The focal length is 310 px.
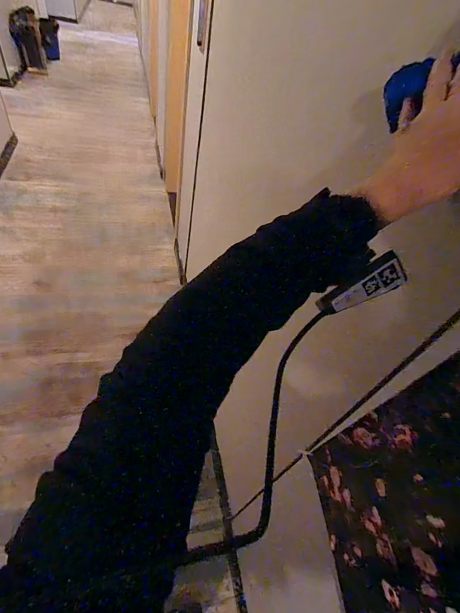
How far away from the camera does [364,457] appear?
0.437 metres

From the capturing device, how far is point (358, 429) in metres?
0.447

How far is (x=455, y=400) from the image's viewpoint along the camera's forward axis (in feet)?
1.010

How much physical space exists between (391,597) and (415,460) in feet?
0.657

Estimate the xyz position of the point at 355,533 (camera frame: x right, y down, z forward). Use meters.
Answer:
(0.187, 0.342, 0.452)

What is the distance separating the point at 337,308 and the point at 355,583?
458mm

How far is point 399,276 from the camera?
0.833 ft

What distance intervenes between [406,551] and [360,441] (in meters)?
0.128

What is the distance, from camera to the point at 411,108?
314 mm

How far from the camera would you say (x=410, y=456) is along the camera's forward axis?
0.363 meters

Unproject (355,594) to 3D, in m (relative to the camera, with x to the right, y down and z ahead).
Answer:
(0.182, 0.425, 0.439)

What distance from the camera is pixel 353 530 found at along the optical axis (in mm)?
458

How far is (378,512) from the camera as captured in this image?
0.411 meters

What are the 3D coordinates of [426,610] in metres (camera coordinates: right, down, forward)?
(0.223, 0.348, 0.343)

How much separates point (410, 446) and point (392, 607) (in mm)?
222

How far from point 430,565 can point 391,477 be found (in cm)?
8.8

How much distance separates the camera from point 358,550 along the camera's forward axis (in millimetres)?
444
